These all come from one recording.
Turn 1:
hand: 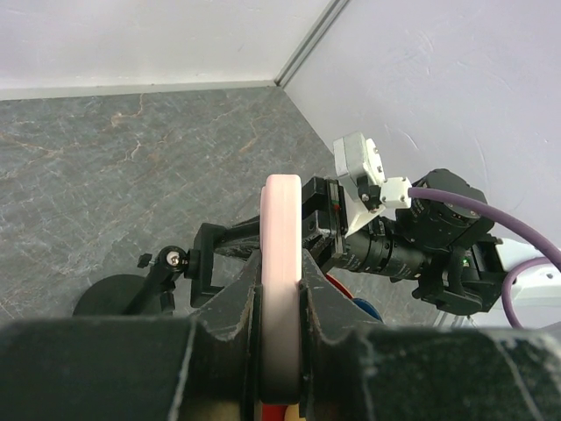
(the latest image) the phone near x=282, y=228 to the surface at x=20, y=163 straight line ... 484 millimetres
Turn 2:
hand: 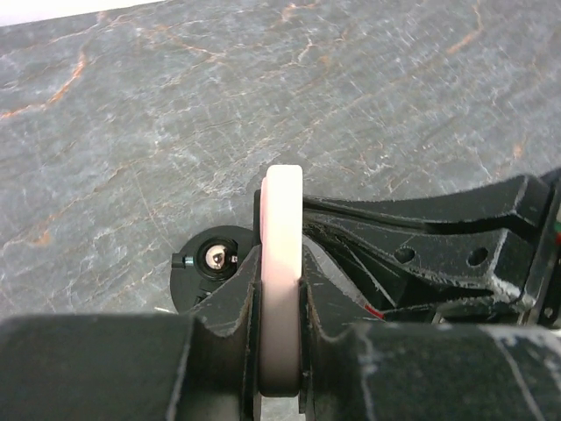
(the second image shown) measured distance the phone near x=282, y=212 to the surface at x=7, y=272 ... 355 millimetres
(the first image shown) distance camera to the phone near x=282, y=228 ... 104 millimetres
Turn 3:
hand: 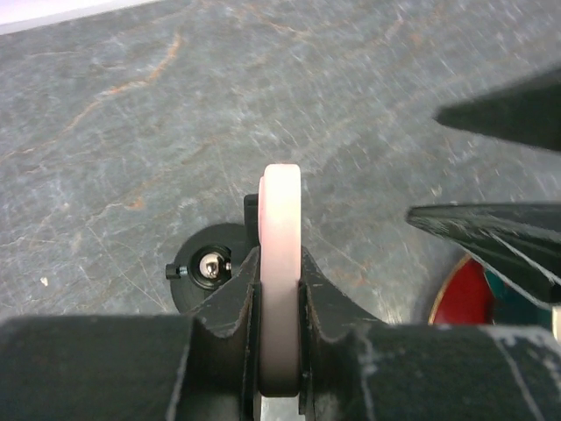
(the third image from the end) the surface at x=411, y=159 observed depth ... 827 millimetres
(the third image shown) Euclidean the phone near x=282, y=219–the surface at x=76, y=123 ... 407 millimetres
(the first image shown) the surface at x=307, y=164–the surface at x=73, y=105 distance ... 476 millimetres
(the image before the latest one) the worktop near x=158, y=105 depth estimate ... 398 millimetres
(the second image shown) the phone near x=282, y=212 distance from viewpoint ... 105 millimetres
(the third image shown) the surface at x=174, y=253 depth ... 369 millimetres
